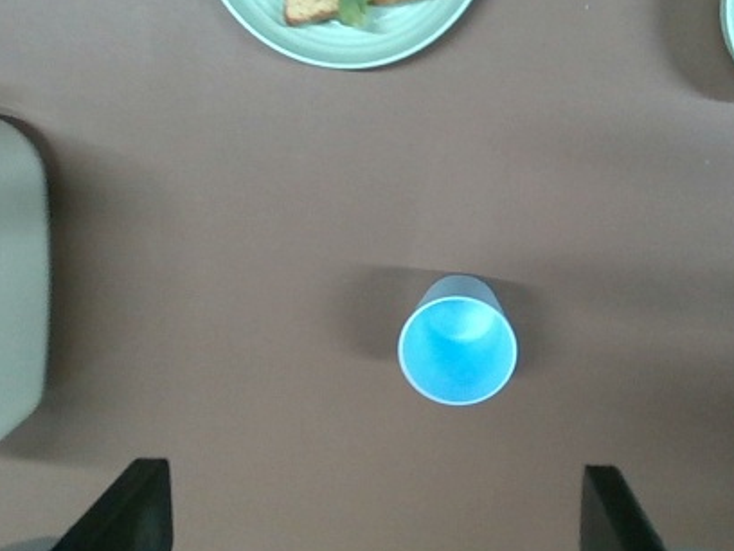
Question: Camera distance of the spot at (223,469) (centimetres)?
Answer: 60.5

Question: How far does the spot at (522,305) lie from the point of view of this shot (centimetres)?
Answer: 53.3

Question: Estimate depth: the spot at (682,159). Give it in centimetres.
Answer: 48.6

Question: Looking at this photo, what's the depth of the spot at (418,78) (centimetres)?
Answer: 48.9

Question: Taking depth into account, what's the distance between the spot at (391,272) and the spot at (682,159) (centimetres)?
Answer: 23.1

